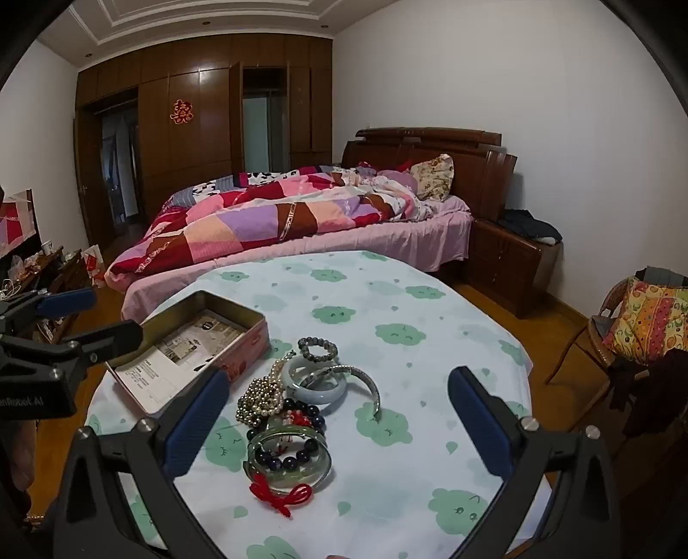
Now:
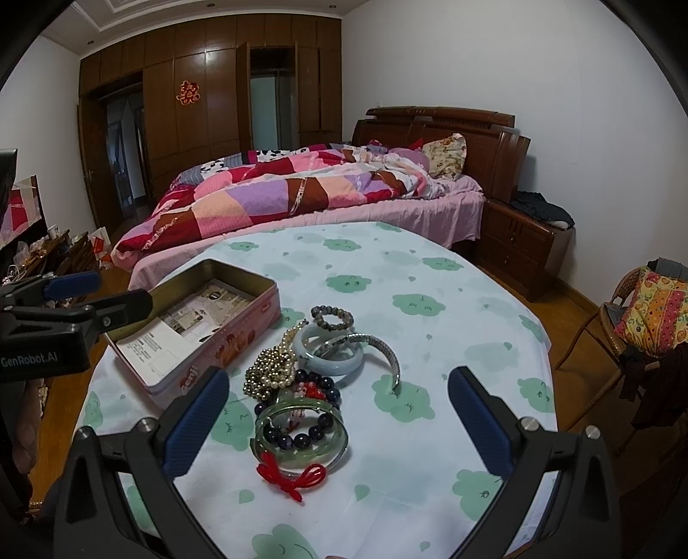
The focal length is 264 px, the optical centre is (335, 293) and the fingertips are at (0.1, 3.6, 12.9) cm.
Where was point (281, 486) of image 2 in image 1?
[271, 503]
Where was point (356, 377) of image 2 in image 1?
[339, 405]
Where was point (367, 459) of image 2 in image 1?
[349, 479]
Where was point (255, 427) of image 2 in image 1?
[247, 451]
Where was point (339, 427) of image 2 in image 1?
[323, 451]
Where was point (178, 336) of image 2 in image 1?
[174, 365]
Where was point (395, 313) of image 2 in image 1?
[378, 342]
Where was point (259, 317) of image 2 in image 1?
[249, 349]
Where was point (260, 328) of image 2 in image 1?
[250, 359]
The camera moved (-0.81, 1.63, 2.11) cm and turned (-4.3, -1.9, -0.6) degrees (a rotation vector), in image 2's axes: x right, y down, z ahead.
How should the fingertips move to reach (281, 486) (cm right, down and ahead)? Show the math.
Match in image 1: (271, 503)
Lens distortion: too large to triangulate
Depth ≈ 15.1 cm
Right of the camera ≈ -4.0 cm
Down from the camera ≈ 14.0 cm
From the fingertips = (right, down, depth) − fingertips = (-4.0, 14.0, 15.1) − (0.1, 3.6, 12.9) = (-4.1, 10.4, 2.2) cm
If I closed now, would that point be between the fingertips? no
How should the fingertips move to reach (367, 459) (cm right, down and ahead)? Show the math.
Match in image 1: (349, 479)
Lens distortion: too large to triangulate
Depth ≈ 17.8 cm
Right of the camera ≈ 2.5 cm
Down from the camera ≈ 13.1 cm
From the fingertips = (right, down, depth) − fingertips = (2.5, 13.1, 17.8) − (0.1, 3.6, 12.9) = (2.4, 9.5, 4.9) cm
If I closed now, would that point be between the fingertips? no
